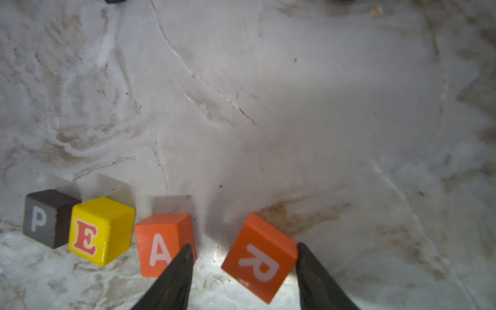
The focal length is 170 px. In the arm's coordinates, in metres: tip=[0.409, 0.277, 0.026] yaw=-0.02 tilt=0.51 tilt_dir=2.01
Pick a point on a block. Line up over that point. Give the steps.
Block: at (161, 246)
Going straight down, the gripper lands at: (245, 253)
Error right in the picture ≈ -0.047 m
Error up in the picture ≈ 0.001 m
Picture right, in the arm's axes = (cos(yaw), sin(yaw)) = (cos(-0.02), sin(-0.02)) = (1.000, -0.020)
Picture up, in the arm's axes = (-sin(yaw), cos(yaw)) = (0.020, 1.000)
Move = error right * picture right + error up * picture up = -0.047 * (1.000, -0.020) + 0.001 * (0.020, 1.000) = (-0.047, 0.002) m
Goal = tip + move = (0.409, 0.277) + (-0.047, 0.002) = (0.362, 0.279) m
Length of the move = sqrt((-0.047)^2 + 0.002^2) = 0.047 m
Lined up already (within 0.02 m)? 0.047 >= 0.02, so no
